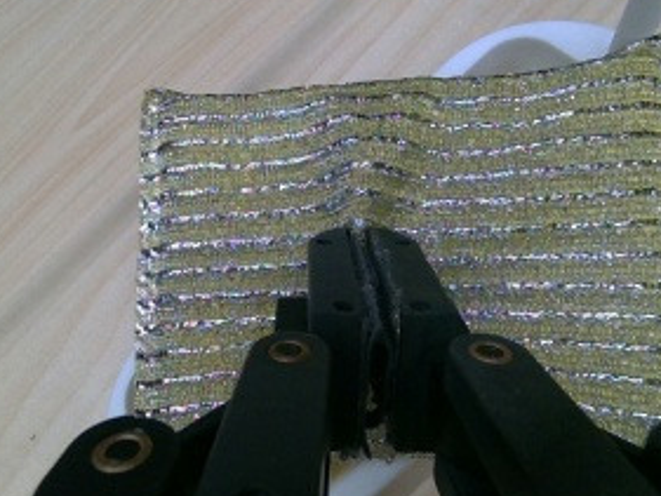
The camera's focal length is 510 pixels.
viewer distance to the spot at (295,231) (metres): 0.128
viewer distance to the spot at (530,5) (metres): 0.166
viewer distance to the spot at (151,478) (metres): 0.054
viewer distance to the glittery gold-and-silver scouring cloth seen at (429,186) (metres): 0.125
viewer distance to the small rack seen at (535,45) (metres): 0.125
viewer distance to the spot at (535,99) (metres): 0.122
